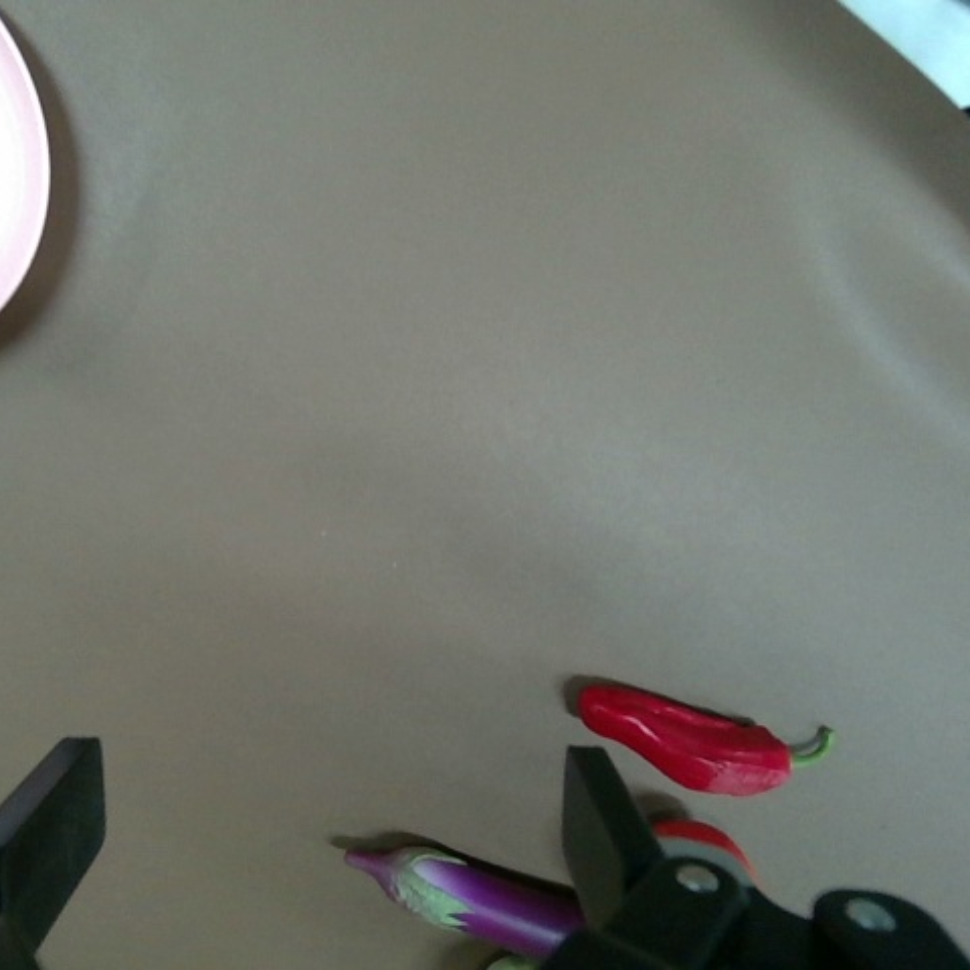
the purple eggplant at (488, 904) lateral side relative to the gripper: right
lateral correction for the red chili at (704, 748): right
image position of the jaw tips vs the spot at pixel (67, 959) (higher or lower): higher
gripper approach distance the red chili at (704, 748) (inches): 10.8
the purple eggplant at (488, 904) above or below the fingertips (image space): below
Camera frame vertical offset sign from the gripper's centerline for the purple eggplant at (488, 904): down
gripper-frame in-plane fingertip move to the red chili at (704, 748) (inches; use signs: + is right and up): (7.6, -4.3)
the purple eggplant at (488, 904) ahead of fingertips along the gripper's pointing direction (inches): 10.7
